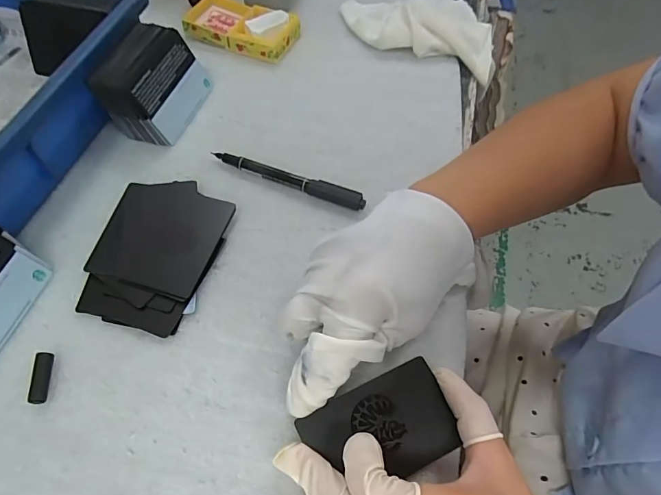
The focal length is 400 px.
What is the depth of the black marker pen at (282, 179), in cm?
31.6
